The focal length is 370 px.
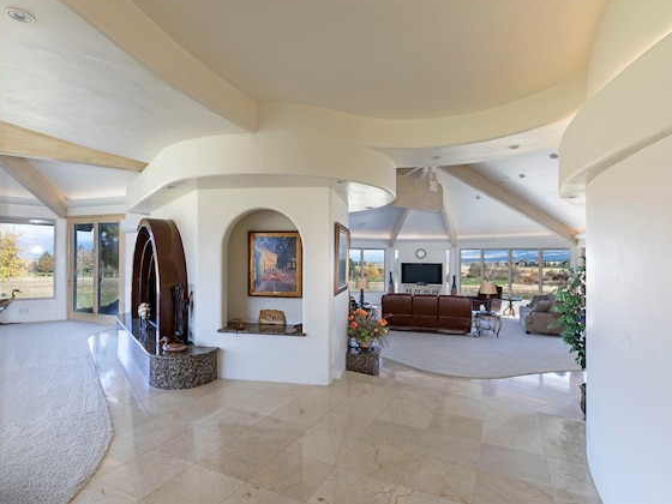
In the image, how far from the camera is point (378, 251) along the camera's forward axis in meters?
14.3

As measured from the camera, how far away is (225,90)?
3.27 meters

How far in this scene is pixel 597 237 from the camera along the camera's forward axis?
2.60 m

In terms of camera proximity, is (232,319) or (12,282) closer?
(232,319)

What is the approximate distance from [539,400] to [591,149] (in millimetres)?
3262

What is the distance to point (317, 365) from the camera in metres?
4.50

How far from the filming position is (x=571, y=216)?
34.4 ft

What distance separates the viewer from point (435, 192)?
10706 mm

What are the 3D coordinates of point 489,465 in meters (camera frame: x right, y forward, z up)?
(1.18, 2.92, -1.65)

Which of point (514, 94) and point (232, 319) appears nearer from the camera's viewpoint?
point (514, 94)

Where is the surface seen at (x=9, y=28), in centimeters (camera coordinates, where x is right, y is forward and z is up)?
(-175, 187, 120)

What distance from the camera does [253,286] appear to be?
5.18 metres

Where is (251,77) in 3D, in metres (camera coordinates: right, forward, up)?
(-0.75, 3.22, 1.55)

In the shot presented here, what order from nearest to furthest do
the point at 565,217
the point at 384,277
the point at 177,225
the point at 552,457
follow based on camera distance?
the point at 552,457
the point at 177,225
the point at 565,217
the point at 384,277

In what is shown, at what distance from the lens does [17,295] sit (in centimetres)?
801

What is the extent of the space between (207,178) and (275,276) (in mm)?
1732

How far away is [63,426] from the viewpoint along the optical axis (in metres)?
3.28

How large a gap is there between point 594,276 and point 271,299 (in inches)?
149

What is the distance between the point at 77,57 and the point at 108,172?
5894mm

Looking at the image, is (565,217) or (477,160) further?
(565,217)

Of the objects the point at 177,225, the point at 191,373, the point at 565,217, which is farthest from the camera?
the point at 565,217

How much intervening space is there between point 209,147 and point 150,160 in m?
1.43

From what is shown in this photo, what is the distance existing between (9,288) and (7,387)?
504 cm
